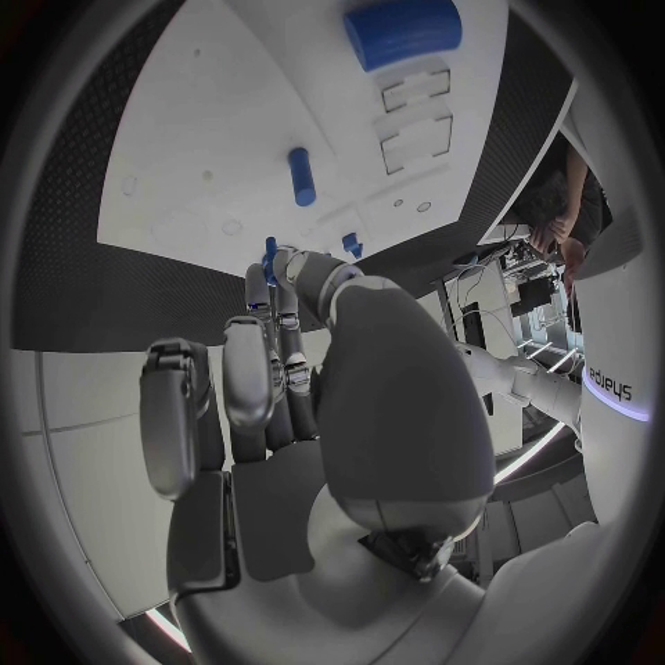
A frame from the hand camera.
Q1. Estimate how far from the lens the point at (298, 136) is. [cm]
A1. 11.3 centimetres

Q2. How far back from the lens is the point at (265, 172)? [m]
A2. 0.135 metres

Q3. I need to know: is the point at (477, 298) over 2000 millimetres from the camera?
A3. no

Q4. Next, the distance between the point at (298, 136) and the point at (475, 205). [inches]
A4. 13.3 inches

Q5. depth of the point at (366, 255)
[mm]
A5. 357 millimetres

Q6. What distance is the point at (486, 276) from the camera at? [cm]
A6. 99.0 centimetres

